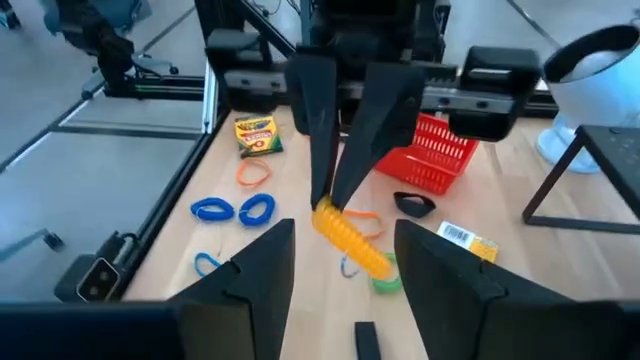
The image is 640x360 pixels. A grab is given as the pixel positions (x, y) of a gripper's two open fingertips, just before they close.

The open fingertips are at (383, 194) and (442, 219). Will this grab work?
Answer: Yes

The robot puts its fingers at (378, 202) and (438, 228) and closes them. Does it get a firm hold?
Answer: No

